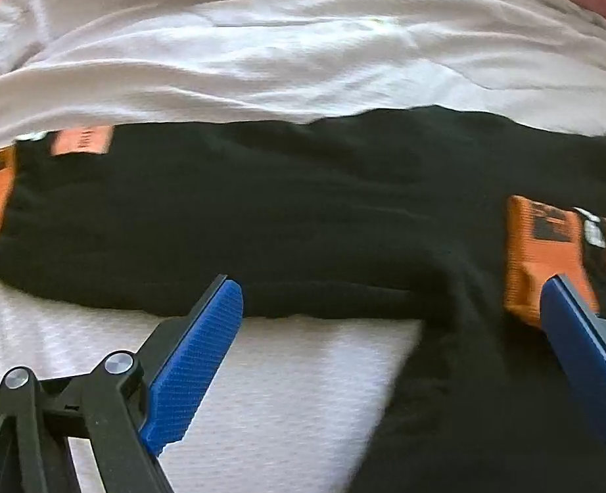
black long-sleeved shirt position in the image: (362,208)
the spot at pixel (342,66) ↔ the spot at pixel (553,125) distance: 19.0 cm.
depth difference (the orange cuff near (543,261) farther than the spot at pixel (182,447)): 4.5 cm.
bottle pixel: Not in this picture.
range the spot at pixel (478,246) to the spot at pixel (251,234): 12.7 cm.
